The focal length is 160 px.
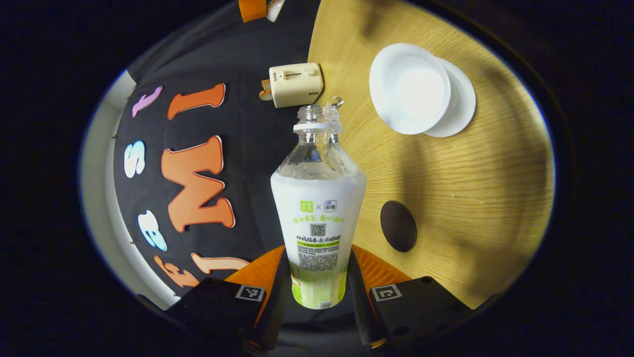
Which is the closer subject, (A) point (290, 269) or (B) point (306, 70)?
(A) point (290, 269)

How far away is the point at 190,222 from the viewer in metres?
0.41

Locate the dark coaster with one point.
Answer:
(398, 225)

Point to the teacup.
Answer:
[410, 88]

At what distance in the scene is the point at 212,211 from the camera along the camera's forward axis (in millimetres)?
437

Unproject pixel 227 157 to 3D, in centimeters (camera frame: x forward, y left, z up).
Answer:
(48.3, 31.1, 9.3)

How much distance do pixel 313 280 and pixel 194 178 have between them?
0.53 meters

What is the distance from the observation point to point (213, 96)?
38.8 centimetres

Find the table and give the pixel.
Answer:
(470, 198)

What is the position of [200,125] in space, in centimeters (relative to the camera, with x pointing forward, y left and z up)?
(42.4, 41.6, 22.6)

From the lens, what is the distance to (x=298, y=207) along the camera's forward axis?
0.261 ft

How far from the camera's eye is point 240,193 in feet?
1.57

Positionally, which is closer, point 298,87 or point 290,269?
point 290,269

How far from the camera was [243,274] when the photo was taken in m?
0.08

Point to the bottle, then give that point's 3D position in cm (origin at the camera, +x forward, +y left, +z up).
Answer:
[317,208], at (7.8, 0.0, -1.6)

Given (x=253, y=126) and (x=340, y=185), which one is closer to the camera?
(x=340, y=185)

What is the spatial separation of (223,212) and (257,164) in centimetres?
22.0

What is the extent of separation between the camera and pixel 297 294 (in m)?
0.11

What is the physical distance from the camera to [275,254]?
0.12 metres

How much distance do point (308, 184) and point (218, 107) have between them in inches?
21.99

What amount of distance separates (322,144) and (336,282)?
0.12 meters
